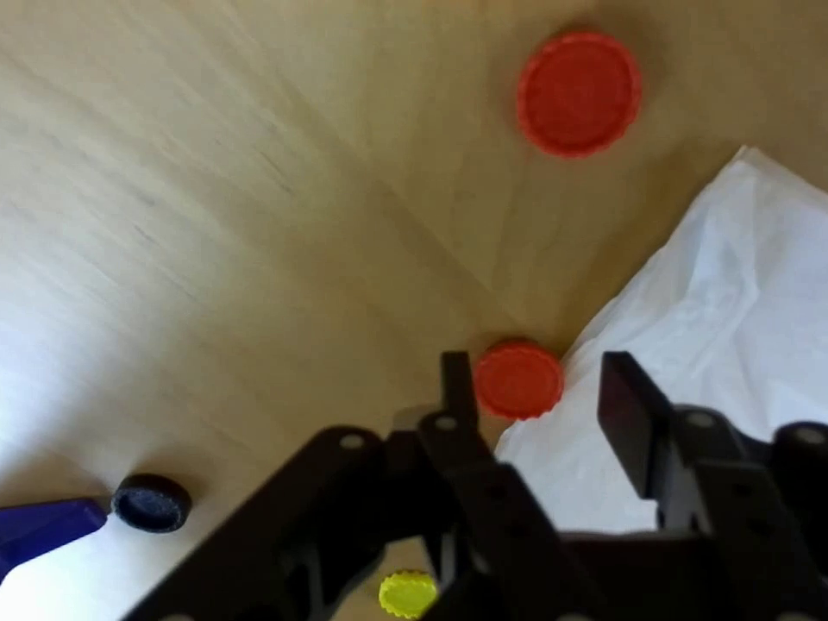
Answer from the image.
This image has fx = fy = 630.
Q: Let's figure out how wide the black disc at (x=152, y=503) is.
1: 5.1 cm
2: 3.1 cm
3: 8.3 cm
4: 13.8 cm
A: 2
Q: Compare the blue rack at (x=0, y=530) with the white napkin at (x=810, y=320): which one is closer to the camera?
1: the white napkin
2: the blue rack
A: 1
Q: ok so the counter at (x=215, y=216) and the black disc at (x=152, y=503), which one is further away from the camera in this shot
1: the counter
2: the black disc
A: 2
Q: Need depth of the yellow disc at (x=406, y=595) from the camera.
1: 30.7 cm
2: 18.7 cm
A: 1
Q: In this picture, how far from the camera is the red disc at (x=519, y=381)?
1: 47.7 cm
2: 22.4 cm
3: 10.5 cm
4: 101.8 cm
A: 2
